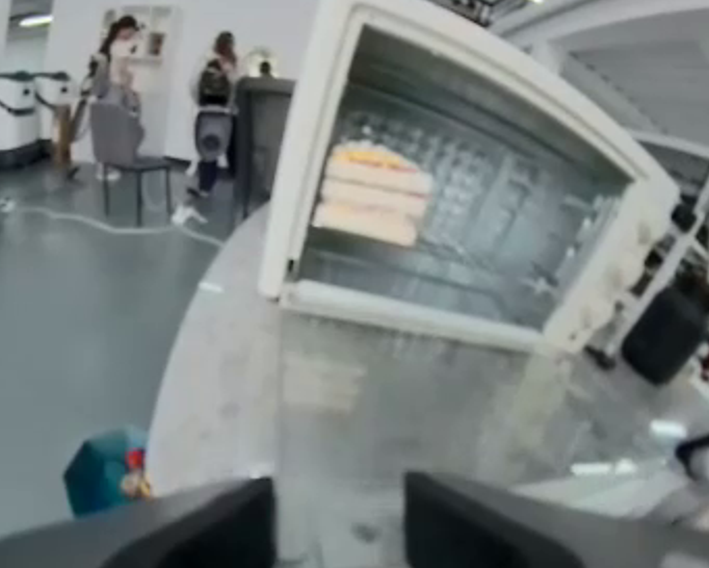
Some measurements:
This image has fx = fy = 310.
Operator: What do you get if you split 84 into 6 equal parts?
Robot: 14 in each part
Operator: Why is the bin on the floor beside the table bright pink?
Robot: The bin beside the table is actually teal, not pink.
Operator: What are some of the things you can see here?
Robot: A toaster oven, bread, a table, chairs, people and a teal bin
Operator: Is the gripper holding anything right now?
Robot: No, it looks empty
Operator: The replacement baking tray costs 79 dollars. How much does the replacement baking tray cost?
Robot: The replacement baking tray costs 79 dollars.
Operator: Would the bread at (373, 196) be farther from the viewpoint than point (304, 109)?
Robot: yep
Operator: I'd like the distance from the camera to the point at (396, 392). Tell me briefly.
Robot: Close to 0.236 meters.
